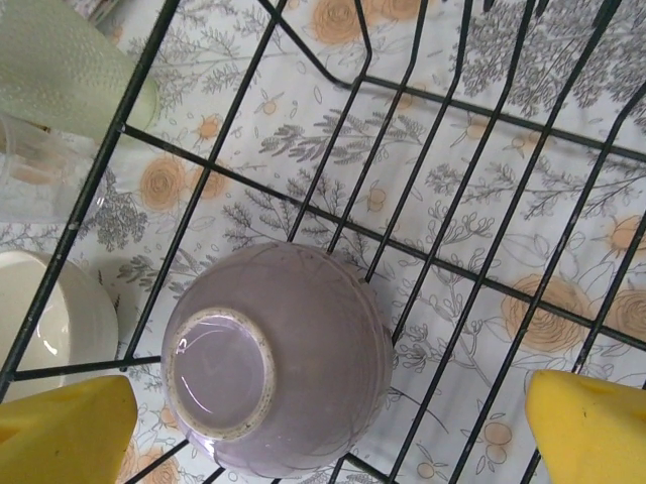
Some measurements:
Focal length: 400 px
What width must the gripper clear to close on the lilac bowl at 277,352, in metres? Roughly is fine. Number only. 0.10
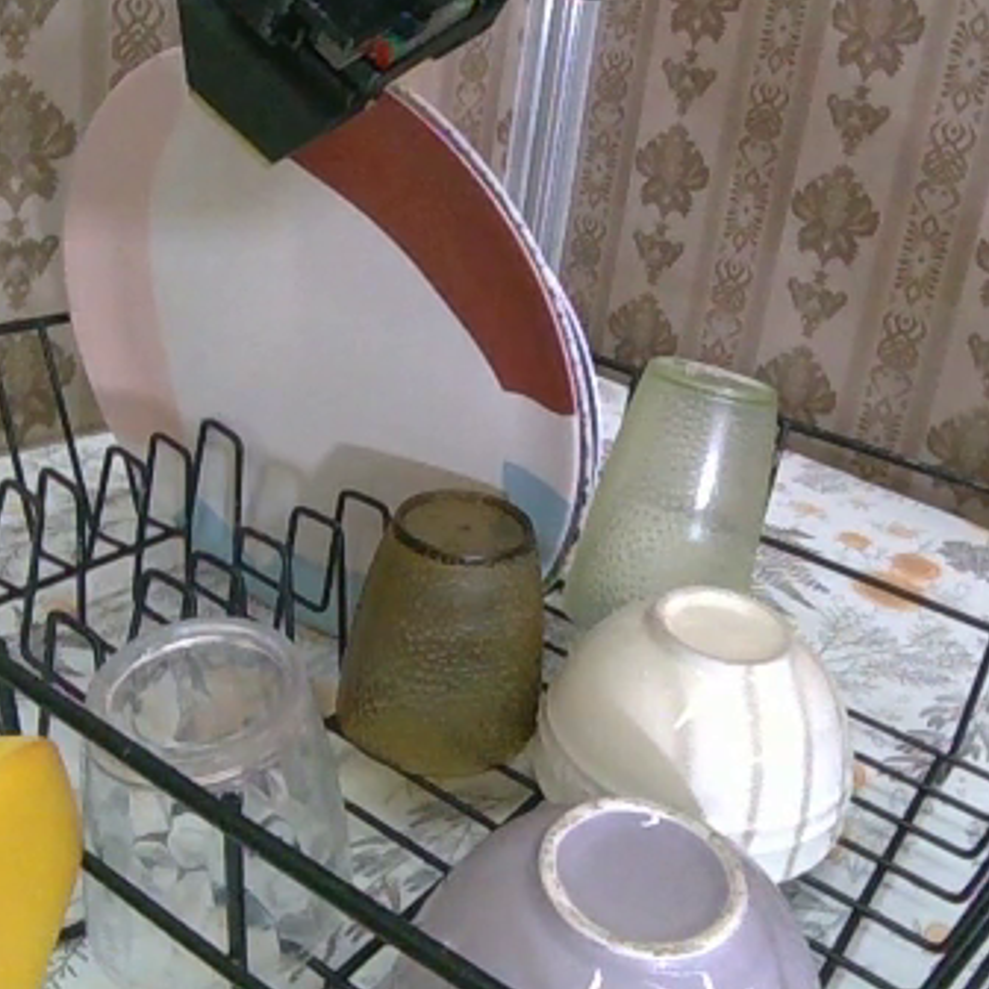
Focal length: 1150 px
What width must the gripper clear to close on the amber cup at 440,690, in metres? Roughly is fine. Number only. 0.06
